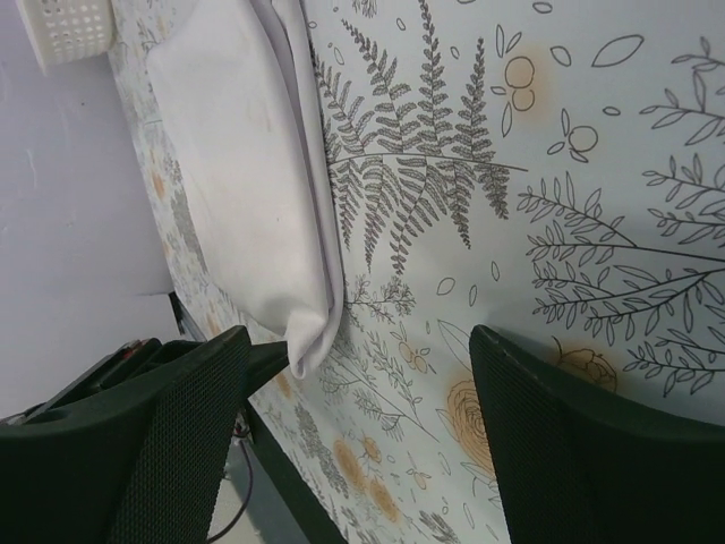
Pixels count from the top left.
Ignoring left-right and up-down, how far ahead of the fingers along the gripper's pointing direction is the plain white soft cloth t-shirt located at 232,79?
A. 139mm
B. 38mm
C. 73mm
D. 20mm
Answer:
A
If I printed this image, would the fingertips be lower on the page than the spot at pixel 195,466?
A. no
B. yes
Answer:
A
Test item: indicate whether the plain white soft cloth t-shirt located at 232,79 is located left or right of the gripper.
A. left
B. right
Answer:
A
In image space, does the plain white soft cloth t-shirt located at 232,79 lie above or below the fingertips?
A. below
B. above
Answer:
B
